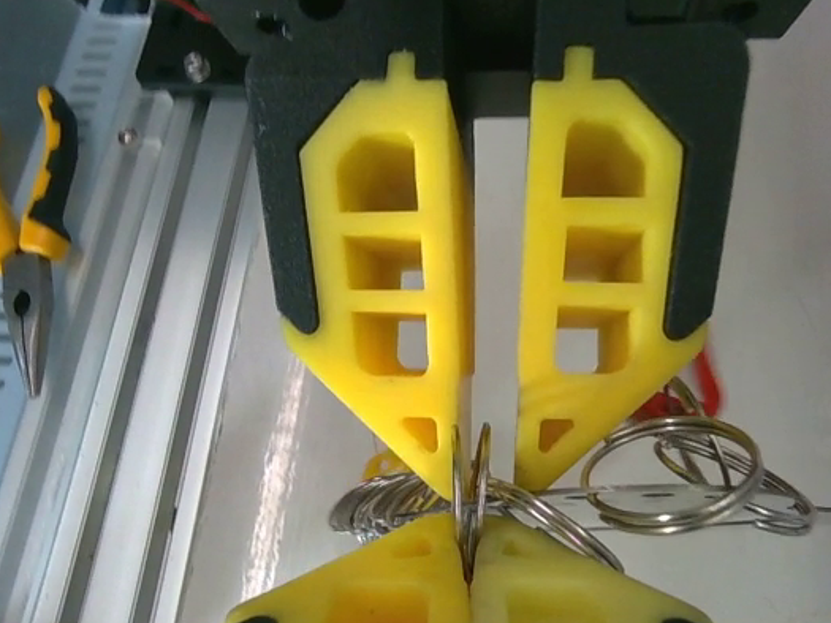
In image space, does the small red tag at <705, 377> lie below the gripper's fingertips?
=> No.
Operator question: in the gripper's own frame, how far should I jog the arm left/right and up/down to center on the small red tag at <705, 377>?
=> Right by 3.9 in and down by 2.5 in.
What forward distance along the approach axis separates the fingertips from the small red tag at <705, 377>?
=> About 6.2 in.
